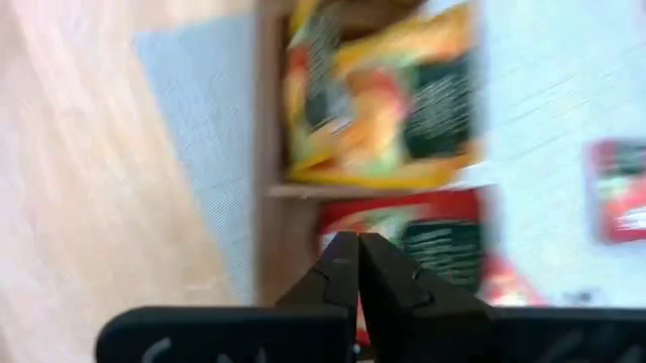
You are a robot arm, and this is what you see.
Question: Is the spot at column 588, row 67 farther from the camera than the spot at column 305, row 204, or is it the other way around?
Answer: the spot at column 588, row 67

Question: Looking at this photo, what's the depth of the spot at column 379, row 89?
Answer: around 133 millimeters

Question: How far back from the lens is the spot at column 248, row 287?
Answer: around 160 millimeters

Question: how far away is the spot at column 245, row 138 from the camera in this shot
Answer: around 166 millimeters

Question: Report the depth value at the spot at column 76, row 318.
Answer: around 139 millimeters

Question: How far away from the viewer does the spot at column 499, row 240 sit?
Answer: around 202 millimeters

